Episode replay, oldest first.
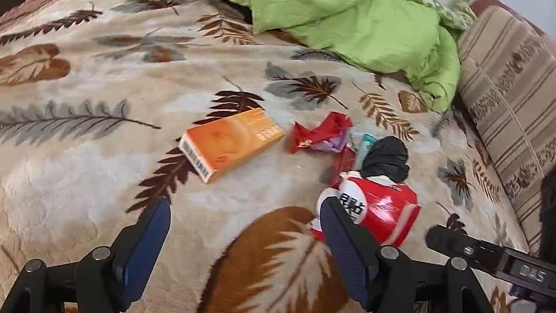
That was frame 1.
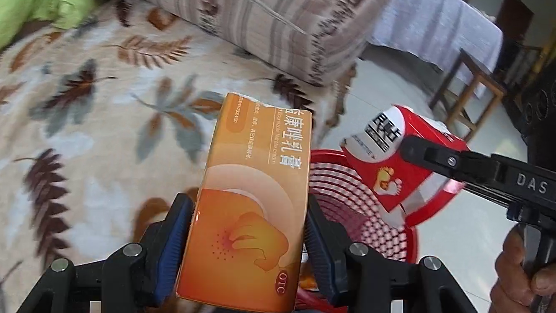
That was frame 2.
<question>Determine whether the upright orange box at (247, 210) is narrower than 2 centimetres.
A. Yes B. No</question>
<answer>B</answer>
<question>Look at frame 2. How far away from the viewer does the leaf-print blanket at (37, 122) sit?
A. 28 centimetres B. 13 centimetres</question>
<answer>A</answer>
